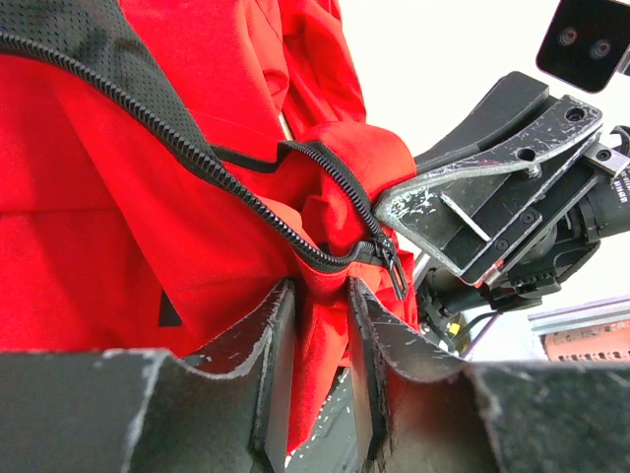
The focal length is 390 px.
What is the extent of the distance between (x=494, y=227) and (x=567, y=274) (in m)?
0.163

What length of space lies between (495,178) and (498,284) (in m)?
0.270

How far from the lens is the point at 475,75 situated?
661 mm

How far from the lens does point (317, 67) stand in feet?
1.361

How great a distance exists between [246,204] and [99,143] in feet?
0.184

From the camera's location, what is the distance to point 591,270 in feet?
2.283

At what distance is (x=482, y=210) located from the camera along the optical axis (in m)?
0.194

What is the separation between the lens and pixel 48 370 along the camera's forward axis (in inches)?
1.32

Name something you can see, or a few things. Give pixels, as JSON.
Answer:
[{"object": "zipper slider", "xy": [390, 265]}]

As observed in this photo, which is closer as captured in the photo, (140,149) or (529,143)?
(140,149)

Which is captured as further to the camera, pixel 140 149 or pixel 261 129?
pixel 261 129

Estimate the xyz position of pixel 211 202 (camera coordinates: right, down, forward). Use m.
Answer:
(-0.037, -0.012, 0.130)

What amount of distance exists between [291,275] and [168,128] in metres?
0.064

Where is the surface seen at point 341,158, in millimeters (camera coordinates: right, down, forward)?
(8, -29, 140)

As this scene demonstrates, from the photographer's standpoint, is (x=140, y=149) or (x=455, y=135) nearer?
(x=140, y=149)

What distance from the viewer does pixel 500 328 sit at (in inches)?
25.41

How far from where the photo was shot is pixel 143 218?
0.435 ft

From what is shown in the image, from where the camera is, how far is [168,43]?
0.702 ft
